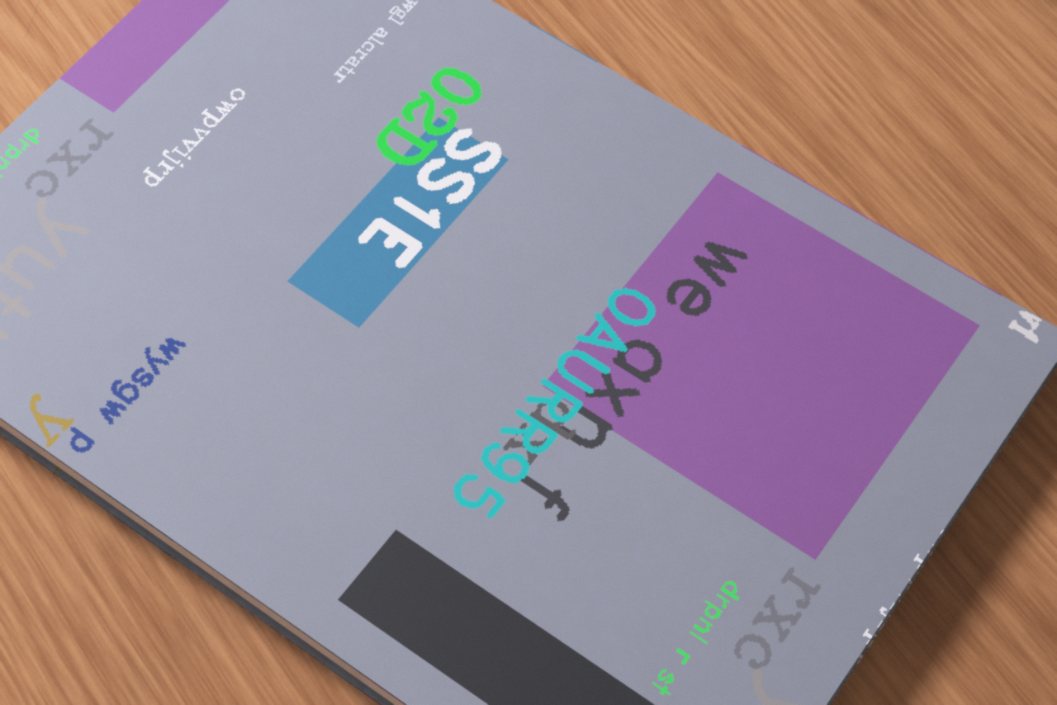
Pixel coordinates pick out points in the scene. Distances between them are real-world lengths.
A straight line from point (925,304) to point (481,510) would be 10.9 centimetres long.
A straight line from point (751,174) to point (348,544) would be 12.7 centimetres long.
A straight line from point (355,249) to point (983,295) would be 13.8 centimetres long.
